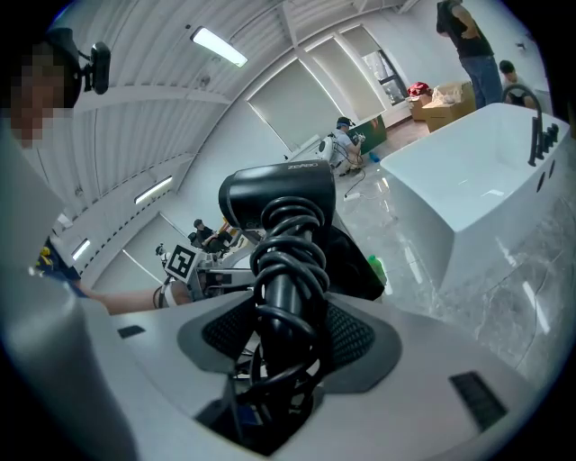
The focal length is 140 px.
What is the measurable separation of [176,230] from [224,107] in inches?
159.93

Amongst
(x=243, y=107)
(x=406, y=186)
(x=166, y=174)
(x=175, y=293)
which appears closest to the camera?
(x=175, y=293)

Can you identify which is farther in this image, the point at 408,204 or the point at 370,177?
the point at 370,177

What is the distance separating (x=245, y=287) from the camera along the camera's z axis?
0.250m

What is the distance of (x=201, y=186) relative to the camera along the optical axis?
12.921 ft

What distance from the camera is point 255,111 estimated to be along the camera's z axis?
2611mm

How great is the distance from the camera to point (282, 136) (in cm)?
297.6

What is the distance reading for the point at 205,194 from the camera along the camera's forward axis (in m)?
4.121

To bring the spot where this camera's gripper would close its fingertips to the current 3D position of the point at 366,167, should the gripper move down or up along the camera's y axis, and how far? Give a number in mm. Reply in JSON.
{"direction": "up", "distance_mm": 1058}

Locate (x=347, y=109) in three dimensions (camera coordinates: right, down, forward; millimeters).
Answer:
(1352, -2664, 2363)

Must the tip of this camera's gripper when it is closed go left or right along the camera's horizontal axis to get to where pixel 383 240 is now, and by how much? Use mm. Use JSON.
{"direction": "right", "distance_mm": 824}

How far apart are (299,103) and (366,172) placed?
2251 millimetres

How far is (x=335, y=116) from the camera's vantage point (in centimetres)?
253.5

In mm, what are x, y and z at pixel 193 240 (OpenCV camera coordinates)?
(-2864, 433, 3577)

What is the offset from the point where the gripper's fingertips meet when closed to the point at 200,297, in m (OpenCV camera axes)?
(-0.157, 0.080, 0.103)

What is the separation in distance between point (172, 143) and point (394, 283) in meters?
4.248

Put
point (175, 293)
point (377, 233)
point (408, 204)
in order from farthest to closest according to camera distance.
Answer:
point (377, 233), point (408, 204), point (175, 293)

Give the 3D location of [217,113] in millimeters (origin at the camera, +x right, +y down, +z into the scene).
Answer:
(-1710, -2713, 2480)

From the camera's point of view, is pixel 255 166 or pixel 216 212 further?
pixel 216 212

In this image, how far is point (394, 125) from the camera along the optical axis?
231.0 centimetres

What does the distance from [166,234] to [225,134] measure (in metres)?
3.641

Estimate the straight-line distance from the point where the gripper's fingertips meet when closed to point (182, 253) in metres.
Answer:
0.227

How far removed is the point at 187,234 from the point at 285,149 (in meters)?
4.272

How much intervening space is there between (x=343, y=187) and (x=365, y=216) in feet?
2.828

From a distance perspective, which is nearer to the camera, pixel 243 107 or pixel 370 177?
pixel 370 177

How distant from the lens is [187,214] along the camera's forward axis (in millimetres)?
4305

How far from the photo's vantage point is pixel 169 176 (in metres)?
2.685
